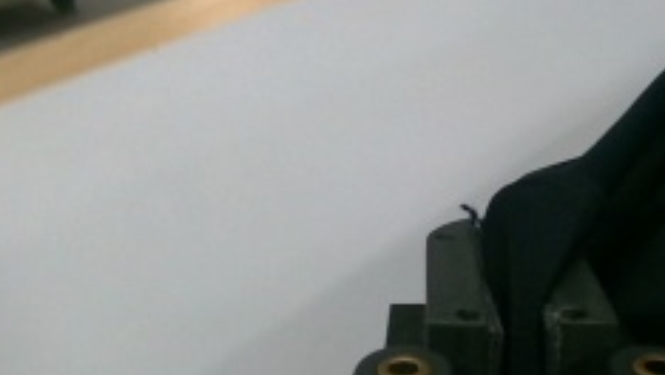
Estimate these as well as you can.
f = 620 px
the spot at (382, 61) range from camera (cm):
35.4
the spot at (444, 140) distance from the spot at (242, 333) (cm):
13.4
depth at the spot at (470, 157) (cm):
28.8
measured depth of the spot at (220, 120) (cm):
32.9
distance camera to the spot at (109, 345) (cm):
23.6
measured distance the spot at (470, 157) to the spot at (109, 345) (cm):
17.0
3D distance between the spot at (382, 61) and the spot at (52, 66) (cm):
21.1
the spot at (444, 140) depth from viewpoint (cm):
29.8
